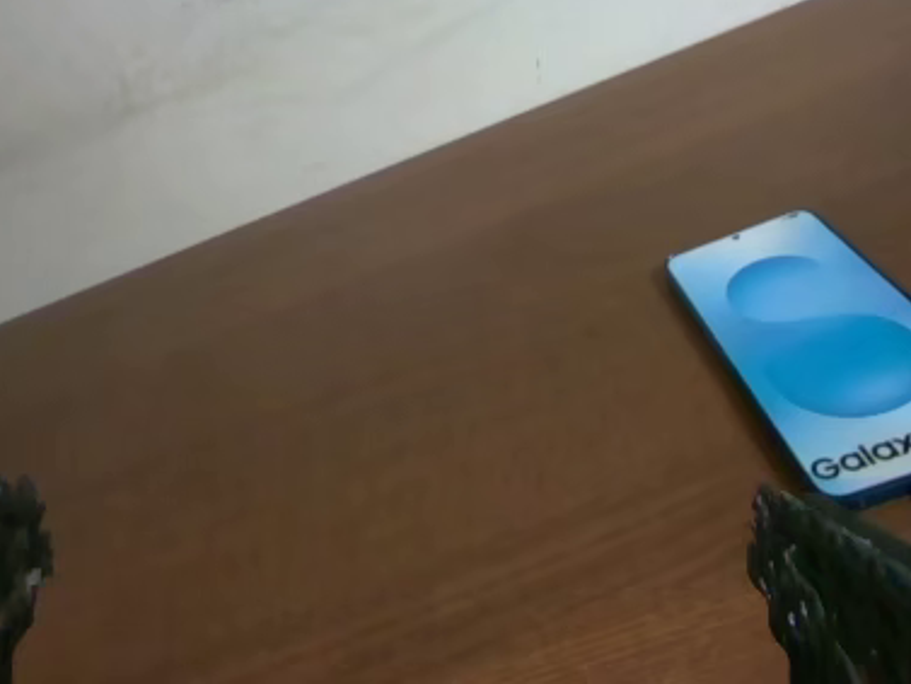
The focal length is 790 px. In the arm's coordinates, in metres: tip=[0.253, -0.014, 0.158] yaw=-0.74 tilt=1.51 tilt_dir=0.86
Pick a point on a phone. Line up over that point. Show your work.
Phone: pixel (892, 414)
Where the gripper would land: below the image
Error right in the image: about 0.115 m
Error up in the image: about 0.142 m
Image right, in the arm's axes = (cos(yaw), sin(yaw)) = (cos(-0.74), sin(-0.74)) = (0.738, -0.674)
Image up, in the arm's axes = (-sin(yaw), cos(yaw)) = (0.674, 0.738)
Move = error right * image right + error up * image up = 0.115 * (0.738, -0.674) + 0.142 * (0.674, 0.738) = (0.181, 0.027) m
New position = tip + move = (0.253, -0.014) + (0.181, 0.027) = (0.434, 0.013) m
Length of the move = sqrt(0.181^2 + 0.027^2) = 0.183 m
Lined up to begin with (within 0.02 m)? 0.183 >= 0.02, so no
